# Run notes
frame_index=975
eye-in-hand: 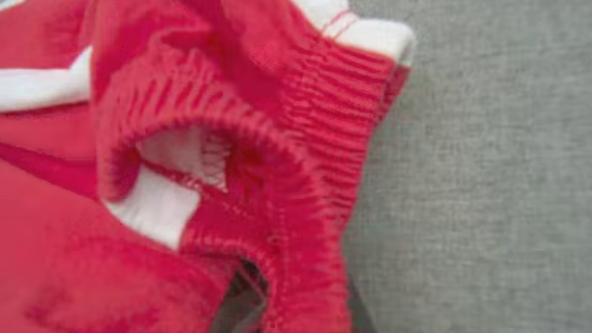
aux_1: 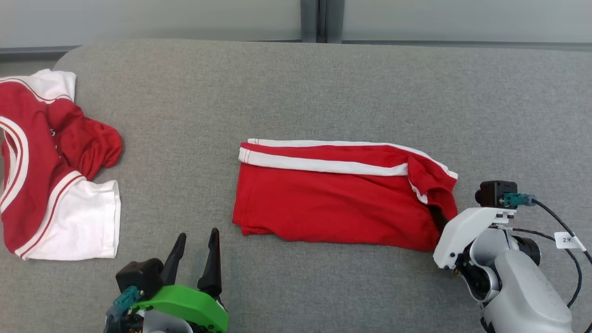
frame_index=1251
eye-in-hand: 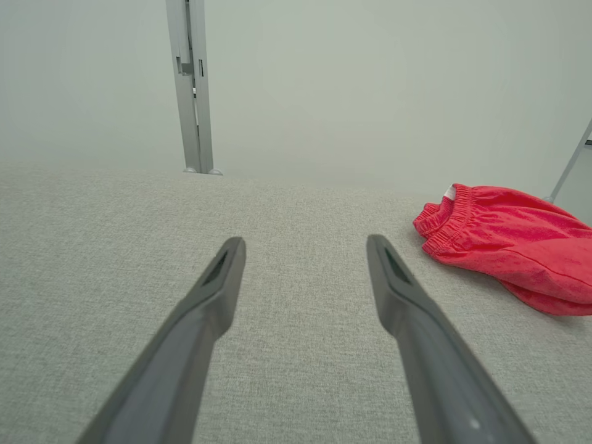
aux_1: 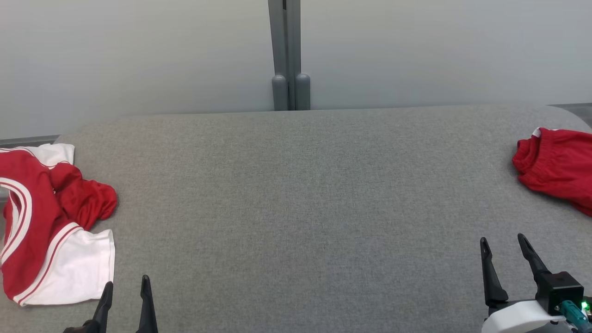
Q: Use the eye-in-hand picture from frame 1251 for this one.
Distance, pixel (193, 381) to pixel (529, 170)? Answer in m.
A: approx. 1.017 m
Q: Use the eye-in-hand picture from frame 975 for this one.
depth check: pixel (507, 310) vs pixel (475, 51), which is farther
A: pixel (475, 51)
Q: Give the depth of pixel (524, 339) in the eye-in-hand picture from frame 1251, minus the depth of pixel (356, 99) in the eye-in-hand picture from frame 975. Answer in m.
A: 0.158 m
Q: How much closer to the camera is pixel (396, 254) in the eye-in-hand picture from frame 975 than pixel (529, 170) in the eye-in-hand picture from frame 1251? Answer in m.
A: 0.728 m
